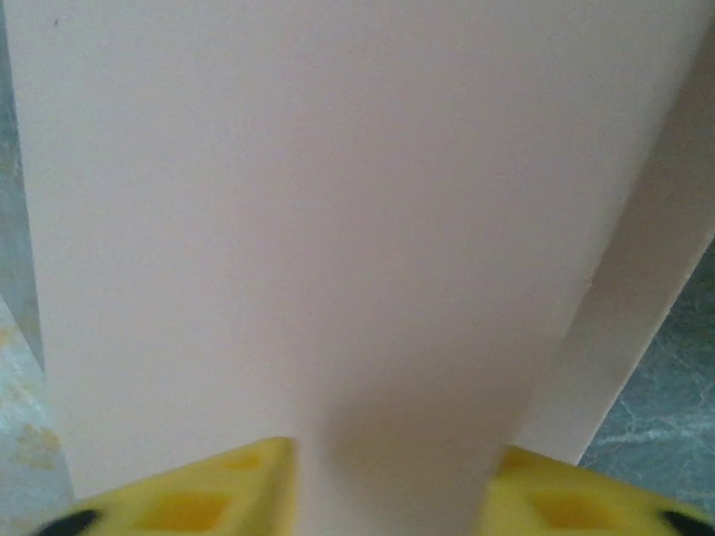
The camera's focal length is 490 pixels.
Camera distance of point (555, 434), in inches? 4.6
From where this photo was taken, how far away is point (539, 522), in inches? 2.4
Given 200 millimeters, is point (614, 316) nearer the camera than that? Yes.
